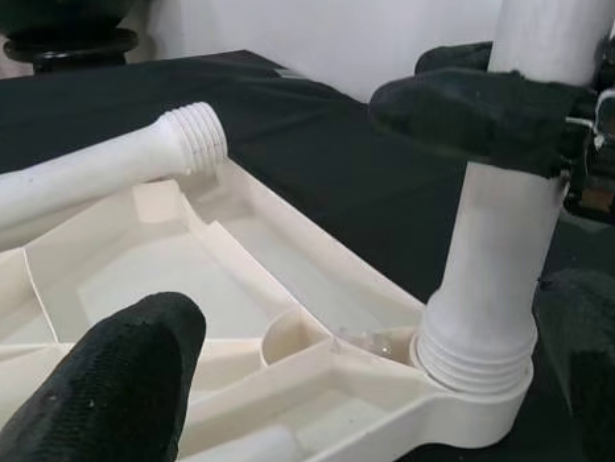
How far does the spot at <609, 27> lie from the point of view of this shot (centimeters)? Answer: The spot at <609, 27> sits 15.2 cm from the camera.
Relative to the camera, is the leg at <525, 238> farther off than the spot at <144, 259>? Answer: Nope
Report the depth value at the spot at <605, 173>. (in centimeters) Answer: The distance from the camera to the spot at <605, 173> is 14.3 cm.
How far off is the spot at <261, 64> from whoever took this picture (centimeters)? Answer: Seen from the camera, the spot at <261, 64> lies at a depth of 83.6 cm.
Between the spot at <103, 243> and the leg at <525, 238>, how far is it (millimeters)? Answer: Straight-line distance, the leg at <525, 238> to the spot at <103, 243>: 278 mm.
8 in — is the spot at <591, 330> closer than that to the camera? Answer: Yep
